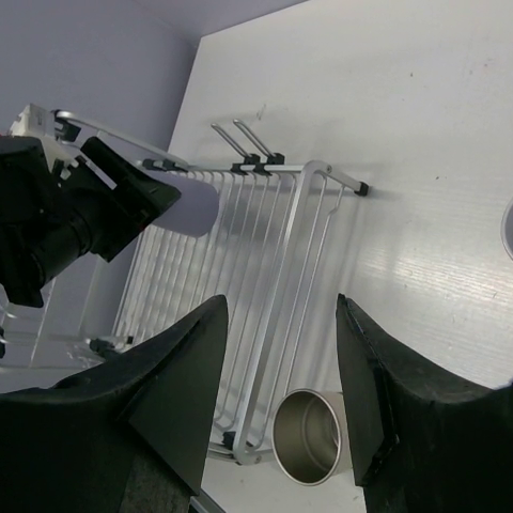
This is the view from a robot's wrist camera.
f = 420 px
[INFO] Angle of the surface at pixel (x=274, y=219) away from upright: 89°
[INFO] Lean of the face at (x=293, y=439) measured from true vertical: 7°
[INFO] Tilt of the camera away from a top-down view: 49°
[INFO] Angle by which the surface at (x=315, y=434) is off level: 58°
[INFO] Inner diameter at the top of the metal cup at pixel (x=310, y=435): 7.0 centimeters
